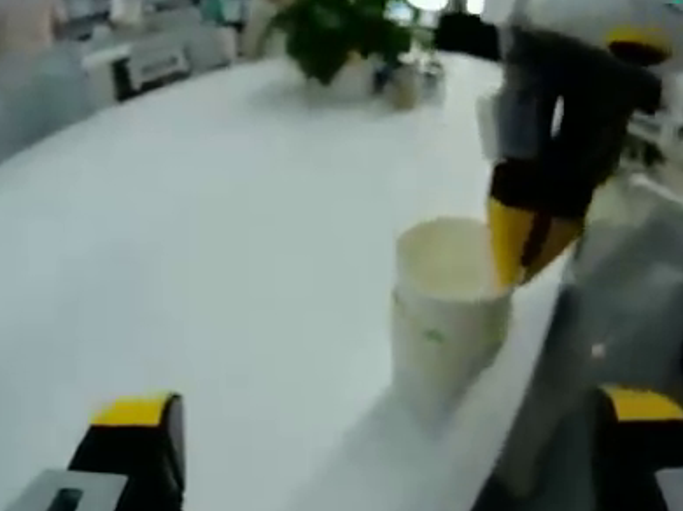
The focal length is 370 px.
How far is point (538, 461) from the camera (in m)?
0.22
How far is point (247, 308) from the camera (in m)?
0.33
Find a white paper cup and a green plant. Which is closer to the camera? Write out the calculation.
White paper cup: at (450, 307), depth ≈ 17.4 cm
Green plant: at (330, 27), depth ≈ 65.5 cm
Comparison: 17.4 < 65.5
Closer to the camera: white paper cup
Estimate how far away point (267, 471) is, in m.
0.21
